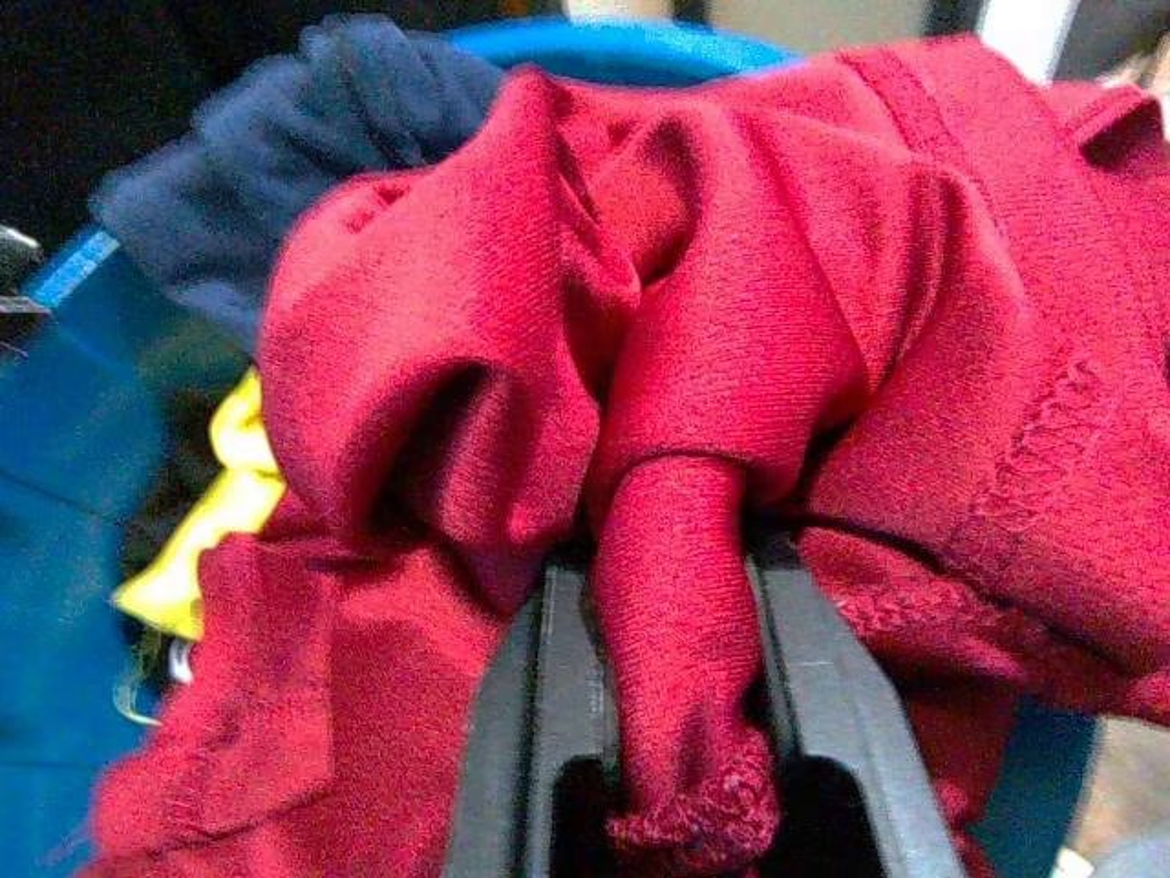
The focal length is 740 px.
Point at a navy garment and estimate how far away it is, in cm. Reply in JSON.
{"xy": [372, 96], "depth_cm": 22.5}
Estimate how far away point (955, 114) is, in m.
0.111
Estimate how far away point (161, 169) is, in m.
0.231
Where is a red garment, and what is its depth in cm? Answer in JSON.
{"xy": [850, 291], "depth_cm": 9.5}
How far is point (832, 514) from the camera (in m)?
0.093
